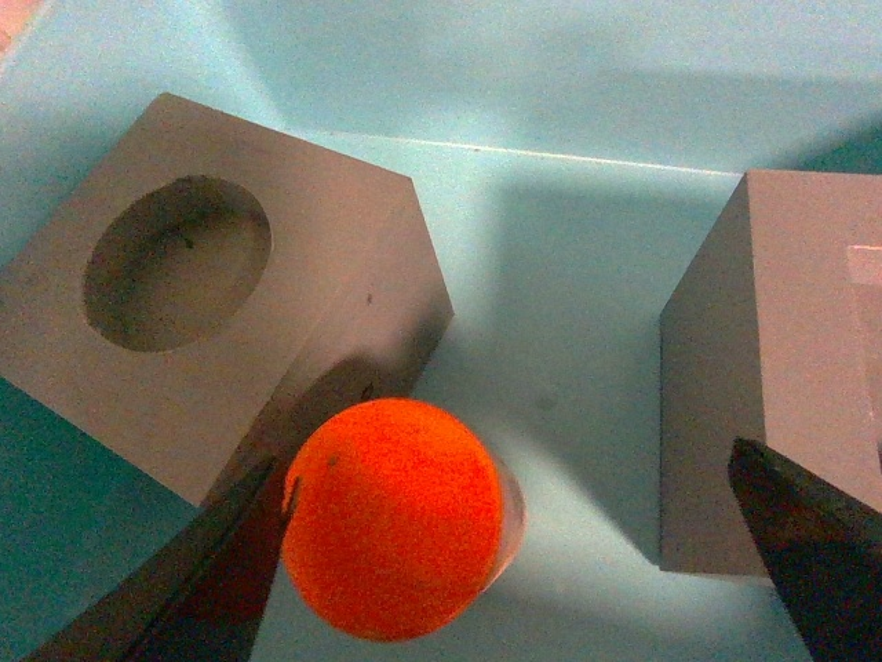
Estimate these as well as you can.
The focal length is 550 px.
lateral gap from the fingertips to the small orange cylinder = Left by 17 millimeters.
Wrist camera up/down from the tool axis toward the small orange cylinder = Down.
